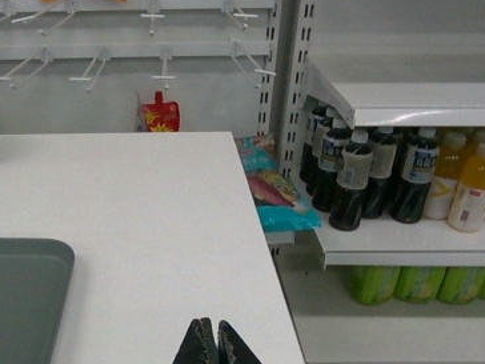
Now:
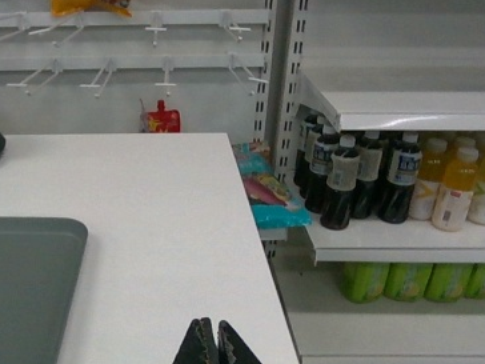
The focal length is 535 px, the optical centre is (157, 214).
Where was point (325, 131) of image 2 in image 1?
[335, 125]
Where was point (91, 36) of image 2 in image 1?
[82, 23]
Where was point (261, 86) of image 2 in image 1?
[267, 76]
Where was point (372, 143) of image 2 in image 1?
[386, 138]
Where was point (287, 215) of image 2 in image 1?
[294, 217]
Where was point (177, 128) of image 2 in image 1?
[176, 122]
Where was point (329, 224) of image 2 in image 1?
[339, 225]
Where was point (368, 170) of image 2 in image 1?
[381, 166]
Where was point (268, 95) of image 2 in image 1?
[273, 85]
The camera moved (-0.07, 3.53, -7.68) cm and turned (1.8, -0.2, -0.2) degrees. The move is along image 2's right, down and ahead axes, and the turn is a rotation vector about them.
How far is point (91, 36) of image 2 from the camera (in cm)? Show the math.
In image 1: (82, 23)
Lens distortion: small
Without the rotation = (82, 23) rotated by (-1.8, 0.2, 0.2) degrees = (85, 42)
Shift in x = 85 - 91 = -6 px, too small to triangulate
Depth ≈ 120.3 cm
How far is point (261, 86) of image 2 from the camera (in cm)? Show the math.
In image 1: (267, 76)
Lens distortion: small
Without the rotation = (267, 76) rotated by (-1.8, 0.2, 0.2) degrees = (269, 94)
Shift in x = 269 - 261 = 8 px, too small to triangulate
Depth ≈ 127.3 cm
